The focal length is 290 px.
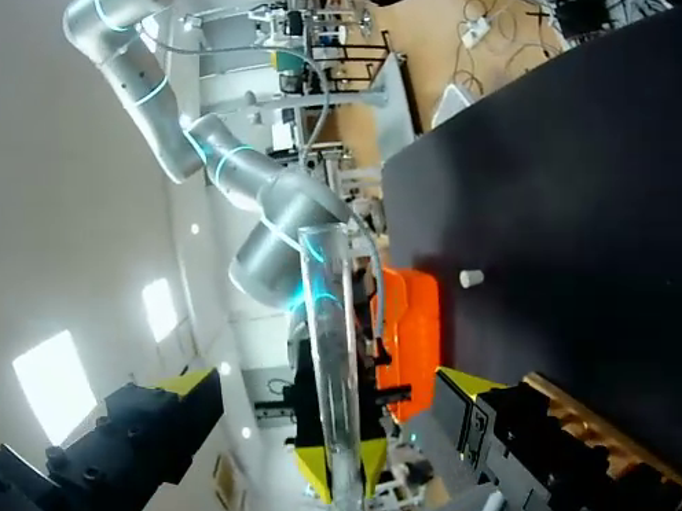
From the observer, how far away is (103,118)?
1838 millimetres

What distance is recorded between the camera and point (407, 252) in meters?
0.610

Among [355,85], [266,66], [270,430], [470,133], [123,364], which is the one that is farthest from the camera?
[270,430]

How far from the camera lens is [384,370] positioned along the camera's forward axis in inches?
24.19

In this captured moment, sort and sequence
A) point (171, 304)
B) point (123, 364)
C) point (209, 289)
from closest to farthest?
point (123, 364), point (171, 304), point (209, 289)

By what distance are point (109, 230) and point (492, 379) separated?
2.850 m

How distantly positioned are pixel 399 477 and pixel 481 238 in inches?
122.71

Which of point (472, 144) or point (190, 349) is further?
point (190, 349)

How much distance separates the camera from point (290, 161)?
494.7 centimetres

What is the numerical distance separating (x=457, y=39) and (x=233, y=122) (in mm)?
4820

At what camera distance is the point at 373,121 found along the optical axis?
303.7cm

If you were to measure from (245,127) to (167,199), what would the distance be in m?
2.403

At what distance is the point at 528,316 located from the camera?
264 millimetres

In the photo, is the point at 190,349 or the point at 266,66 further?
the point at 266,66

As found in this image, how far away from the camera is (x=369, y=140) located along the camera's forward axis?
3.306 meters

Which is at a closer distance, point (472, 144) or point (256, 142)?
point (472, 144)

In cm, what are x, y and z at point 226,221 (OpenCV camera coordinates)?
(-209.2, -63.0, 504.5)

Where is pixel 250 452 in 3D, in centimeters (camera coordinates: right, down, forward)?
(-164.1, 370.1, 438.1)

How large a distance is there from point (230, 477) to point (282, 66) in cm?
525.9

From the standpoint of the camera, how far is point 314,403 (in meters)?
0.225

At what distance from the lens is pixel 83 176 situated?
1.612m

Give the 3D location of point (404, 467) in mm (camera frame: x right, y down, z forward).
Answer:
(686, 2138, 2342)

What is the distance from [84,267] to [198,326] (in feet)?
7.356
